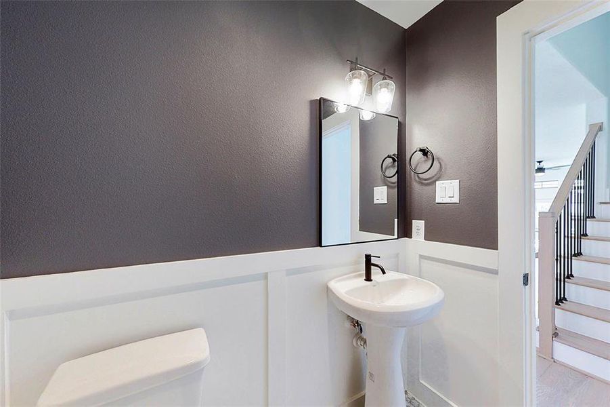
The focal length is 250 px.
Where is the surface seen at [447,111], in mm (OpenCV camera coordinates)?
(801, -517, 1419)

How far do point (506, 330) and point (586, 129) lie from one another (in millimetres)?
3696

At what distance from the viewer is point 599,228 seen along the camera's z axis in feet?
8.36

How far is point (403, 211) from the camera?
163cm

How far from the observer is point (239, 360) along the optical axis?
1.08 metres

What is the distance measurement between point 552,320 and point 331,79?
8.50 feet

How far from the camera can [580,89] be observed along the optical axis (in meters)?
2.77

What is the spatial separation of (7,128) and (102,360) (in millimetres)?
759

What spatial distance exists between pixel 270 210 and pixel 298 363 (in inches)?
29.6

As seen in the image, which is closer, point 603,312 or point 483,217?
point 483,217

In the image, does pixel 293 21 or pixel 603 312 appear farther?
pixel 603 312

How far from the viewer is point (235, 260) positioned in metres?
1.08

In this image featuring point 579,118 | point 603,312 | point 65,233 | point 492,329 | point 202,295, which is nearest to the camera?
point 65,233

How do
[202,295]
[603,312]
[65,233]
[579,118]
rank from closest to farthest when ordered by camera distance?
[65,233] < [202,295] < [603,312] < [579,118]

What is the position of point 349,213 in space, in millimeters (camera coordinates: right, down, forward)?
(248, 54, 1397)

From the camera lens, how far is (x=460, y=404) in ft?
4.40

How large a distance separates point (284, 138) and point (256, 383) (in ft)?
3.67

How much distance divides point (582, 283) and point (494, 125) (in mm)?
2145

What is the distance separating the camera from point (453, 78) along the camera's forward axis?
4.57 feet

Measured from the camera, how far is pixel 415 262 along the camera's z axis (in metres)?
1.57

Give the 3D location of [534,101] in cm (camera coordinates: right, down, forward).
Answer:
(108, -48, 119)

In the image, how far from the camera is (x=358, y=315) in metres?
1.05

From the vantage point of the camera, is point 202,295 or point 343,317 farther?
point 343,317
